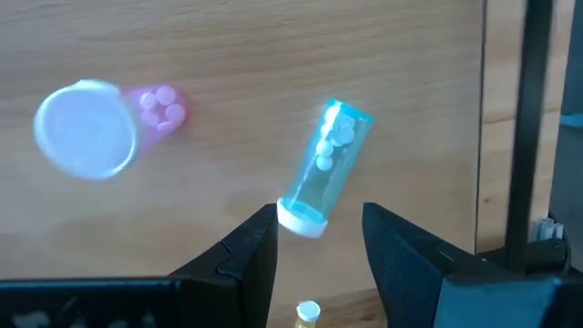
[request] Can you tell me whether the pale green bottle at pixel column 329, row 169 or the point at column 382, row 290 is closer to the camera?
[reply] The closer one is the point at column 382, row 290.
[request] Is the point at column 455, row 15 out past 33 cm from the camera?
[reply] no
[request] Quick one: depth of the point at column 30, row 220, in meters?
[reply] The point at column 30, row 220 sits about 0.155 m away.
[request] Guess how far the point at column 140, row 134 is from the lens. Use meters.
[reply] Approximately 0.086 m.
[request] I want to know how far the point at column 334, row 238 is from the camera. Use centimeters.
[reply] Maybe 17.1 cm.
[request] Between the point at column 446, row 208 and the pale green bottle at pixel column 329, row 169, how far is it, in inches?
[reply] It's about 3.0 in.
